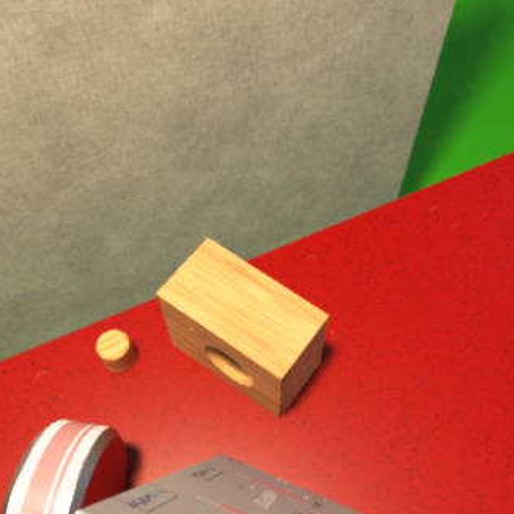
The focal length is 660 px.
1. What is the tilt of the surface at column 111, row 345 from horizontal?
about 0 deg
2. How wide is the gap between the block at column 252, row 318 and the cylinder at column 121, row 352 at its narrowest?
about 2.4 cm
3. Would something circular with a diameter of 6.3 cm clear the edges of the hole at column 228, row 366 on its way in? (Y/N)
N
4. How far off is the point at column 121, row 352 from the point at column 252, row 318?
about 9.3 cm
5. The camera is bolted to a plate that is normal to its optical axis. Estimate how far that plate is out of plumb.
about 60 deg
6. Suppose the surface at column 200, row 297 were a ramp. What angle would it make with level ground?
about 0 deg
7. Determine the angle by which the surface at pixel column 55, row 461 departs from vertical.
about 70 deg
